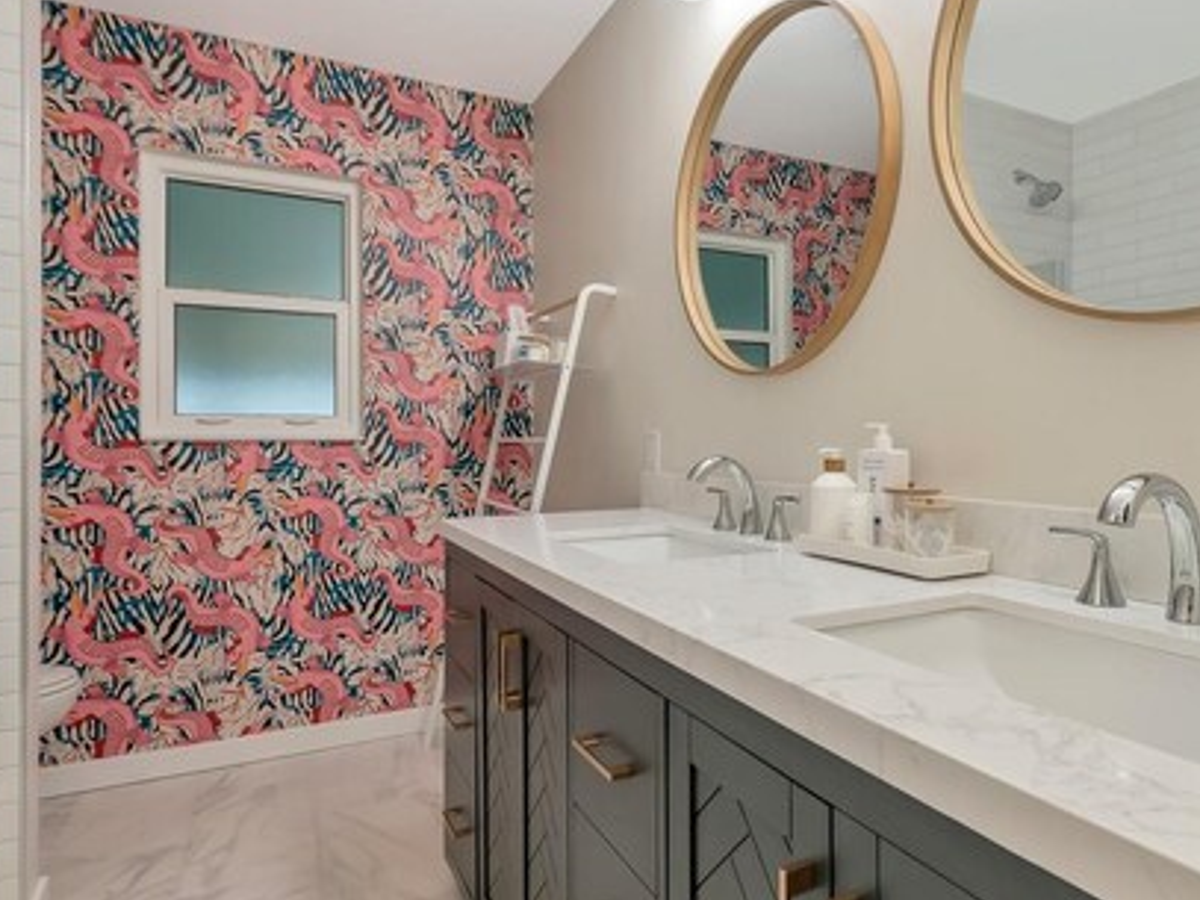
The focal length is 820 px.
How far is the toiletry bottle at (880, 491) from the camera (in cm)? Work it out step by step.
Endpoints: (884, 423), (884, 545)
Actual size ≈ 19.5 cm
Size in pixels = 545 − 423 = 122 px
Distance from the camera = focal length × actual size / size in pixels = 820 × 19.5 / 122 = 131.1 cm
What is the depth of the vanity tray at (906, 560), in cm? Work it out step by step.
Endpoints: (801, 553), (992, 563)
Actual size ≈ 27.3 cm
Size in pixels = √((992 − 801)² + (563 − 553)²) = 191 px
Distance from the camera = focal length × actual size / size in pixels = 820 × 27.3 / 191 = 117.2 cm
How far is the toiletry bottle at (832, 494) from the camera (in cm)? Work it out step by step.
Endpoints: (840, 449), (822, 540)
Actual size ≈ 15.6 cm
Size in pixels = √((840 − 822)² + (540 − 449)²) = 93 px
Distance from the camera = focal length × actual size / size in pixels = 820 × 15.6 / 93 = 137.5 cm
